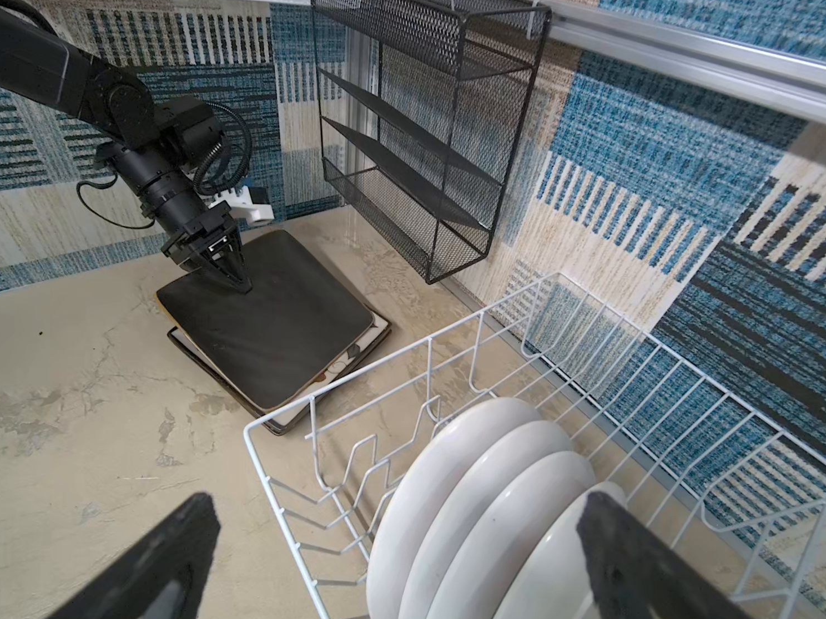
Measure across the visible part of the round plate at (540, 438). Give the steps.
True size ~ 15.2 cm
Opposite edges: (399, 609), (549, 422)
Apparent size = sqrt((549 - 399)**2 + (609 - 422)**2) = 240 px
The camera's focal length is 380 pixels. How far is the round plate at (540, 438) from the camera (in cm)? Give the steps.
Depth = focal length * true size / apparent size = 380 * 15.2 / 240 = 24.1 cm
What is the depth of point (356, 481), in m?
0.406
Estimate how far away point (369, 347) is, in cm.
51.3
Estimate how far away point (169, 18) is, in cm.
53.3
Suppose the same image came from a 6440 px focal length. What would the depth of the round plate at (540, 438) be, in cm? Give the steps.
Depth = focal length * true size / apparent size = 6440 * 15.2 / 240 = 407.9 cm
